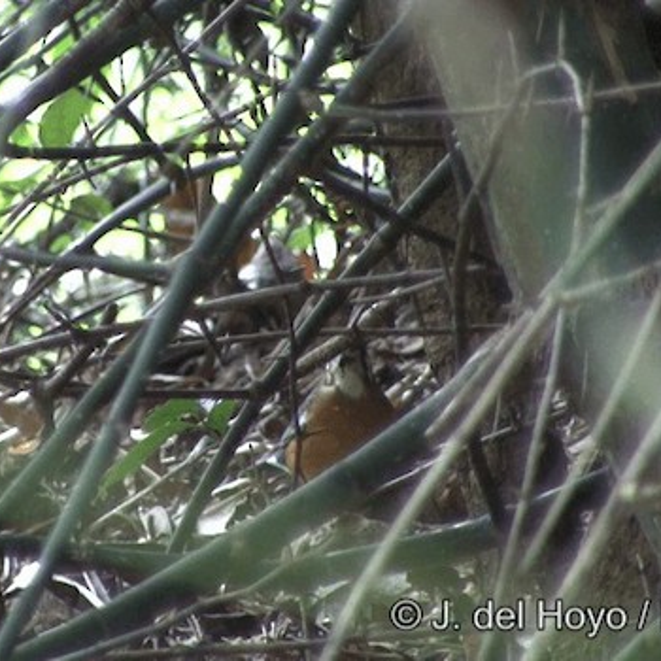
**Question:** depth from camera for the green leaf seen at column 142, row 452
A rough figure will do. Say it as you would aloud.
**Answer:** six feet

